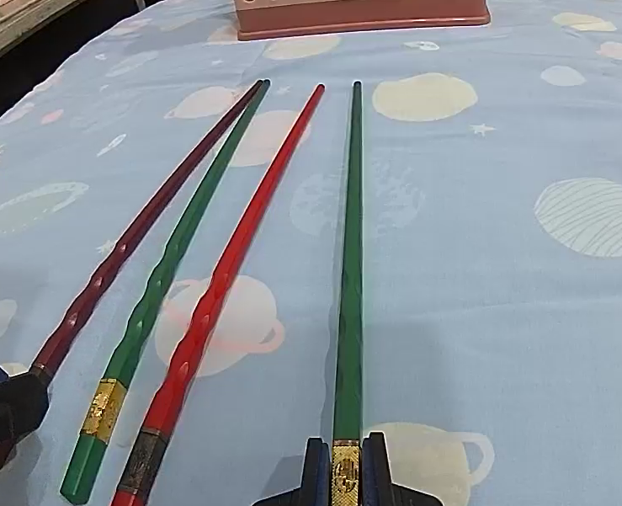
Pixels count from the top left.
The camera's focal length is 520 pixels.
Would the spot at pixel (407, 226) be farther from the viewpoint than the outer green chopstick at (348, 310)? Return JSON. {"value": true}
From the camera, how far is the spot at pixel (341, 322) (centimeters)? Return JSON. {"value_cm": 15.6}
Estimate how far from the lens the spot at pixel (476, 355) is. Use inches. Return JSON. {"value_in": 5.5}
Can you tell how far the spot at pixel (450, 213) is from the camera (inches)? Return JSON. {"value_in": 7.3}
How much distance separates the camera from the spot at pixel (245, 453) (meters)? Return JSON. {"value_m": 0.131}
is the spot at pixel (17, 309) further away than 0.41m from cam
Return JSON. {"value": false}
